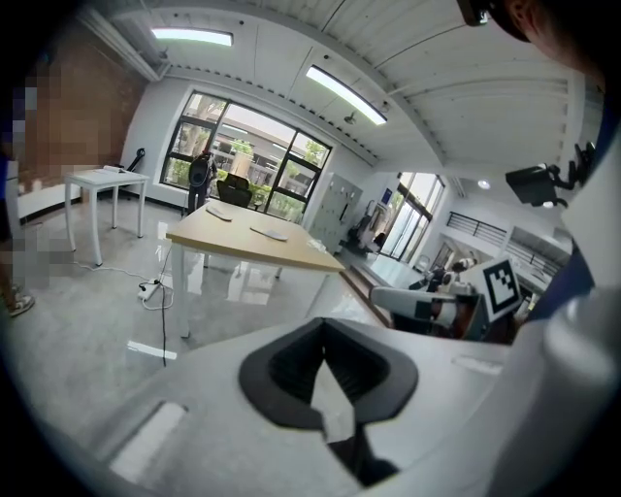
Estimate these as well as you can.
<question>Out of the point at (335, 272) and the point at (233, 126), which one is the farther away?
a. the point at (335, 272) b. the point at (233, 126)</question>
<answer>b.</answer>
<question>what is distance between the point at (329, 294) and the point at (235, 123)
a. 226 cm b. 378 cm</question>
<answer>b.</answer>
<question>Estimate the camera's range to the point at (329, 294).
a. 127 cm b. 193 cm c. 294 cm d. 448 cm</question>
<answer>b.</answer>
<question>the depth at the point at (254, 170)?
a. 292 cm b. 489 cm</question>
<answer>a.</answer>
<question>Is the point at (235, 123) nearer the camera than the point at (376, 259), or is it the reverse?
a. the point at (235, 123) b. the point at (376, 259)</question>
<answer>a.</answer>
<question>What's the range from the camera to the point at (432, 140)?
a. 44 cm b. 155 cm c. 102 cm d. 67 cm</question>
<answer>b.</answer>
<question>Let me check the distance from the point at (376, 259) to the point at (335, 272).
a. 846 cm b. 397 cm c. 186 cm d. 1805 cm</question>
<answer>b.</answer>
